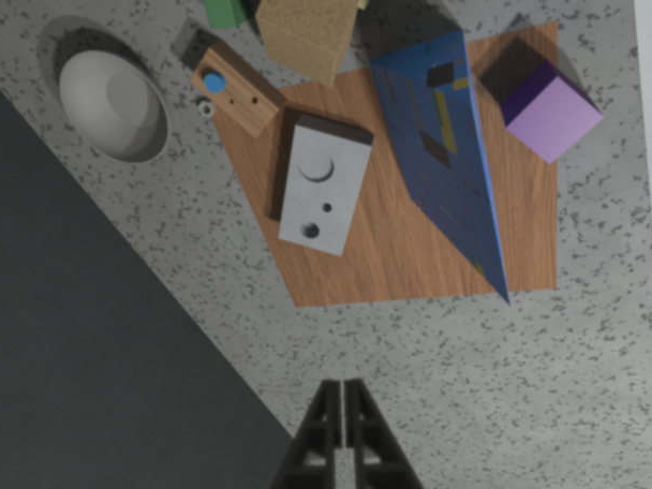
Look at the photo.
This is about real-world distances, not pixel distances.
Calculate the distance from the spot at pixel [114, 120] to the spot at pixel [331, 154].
9 inches.
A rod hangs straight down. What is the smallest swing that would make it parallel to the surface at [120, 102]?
90 deg.
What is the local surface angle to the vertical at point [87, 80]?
50 deg.
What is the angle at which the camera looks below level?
51 deg.
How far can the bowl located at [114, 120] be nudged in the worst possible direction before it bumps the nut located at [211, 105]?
1 inch.
